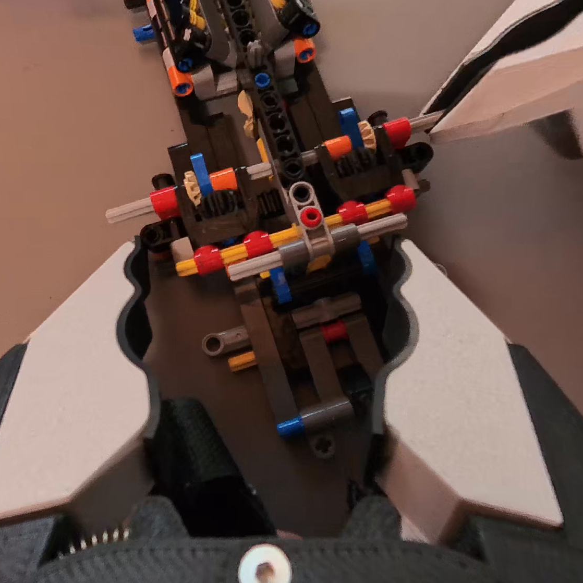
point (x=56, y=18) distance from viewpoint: 16.7 cm
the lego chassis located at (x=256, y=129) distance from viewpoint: 14.5 cm
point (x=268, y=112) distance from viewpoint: 13.5 cm
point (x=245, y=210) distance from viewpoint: 13.1 cm
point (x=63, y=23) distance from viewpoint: 16.7 cm
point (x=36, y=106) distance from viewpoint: 15.8 cm
